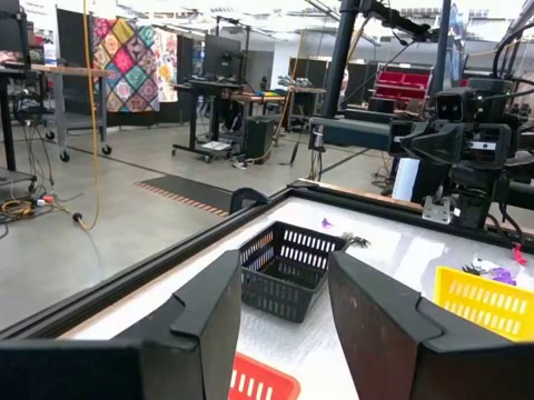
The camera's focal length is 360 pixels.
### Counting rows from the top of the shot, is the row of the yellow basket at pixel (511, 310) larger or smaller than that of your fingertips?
Larger

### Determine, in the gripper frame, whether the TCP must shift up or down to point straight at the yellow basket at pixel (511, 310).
Down

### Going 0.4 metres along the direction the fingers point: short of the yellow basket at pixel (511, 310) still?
No

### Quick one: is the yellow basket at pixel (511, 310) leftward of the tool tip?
No

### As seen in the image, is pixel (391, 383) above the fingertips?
No

